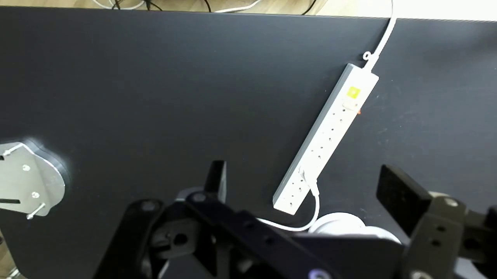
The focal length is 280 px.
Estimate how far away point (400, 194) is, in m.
0.137
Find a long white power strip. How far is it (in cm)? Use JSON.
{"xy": [358, 80], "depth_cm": 49.5}
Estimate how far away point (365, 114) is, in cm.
55.2
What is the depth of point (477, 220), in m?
0.112
